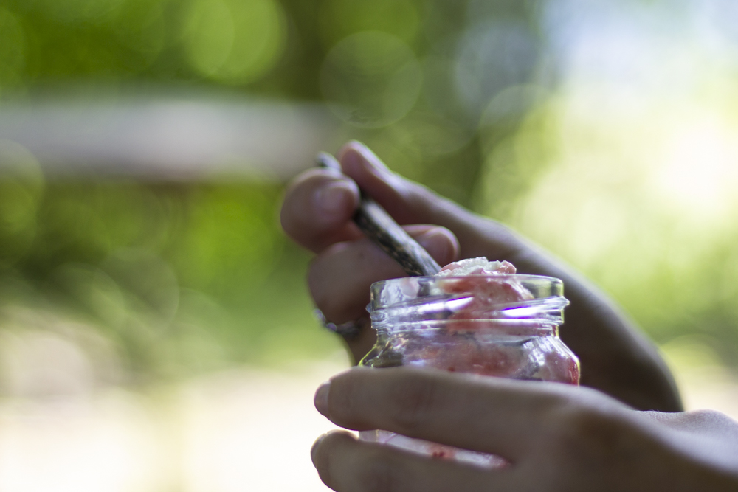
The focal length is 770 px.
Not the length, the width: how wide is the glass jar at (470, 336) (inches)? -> About 2.1 inches.
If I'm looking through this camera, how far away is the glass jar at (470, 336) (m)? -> About 0.199 meters.
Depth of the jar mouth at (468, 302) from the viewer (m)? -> About 0.199 meters.
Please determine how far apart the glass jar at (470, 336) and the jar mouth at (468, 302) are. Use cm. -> About 0.9 centimeters.
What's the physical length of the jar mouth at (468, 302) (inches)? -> About 2.1 inches.
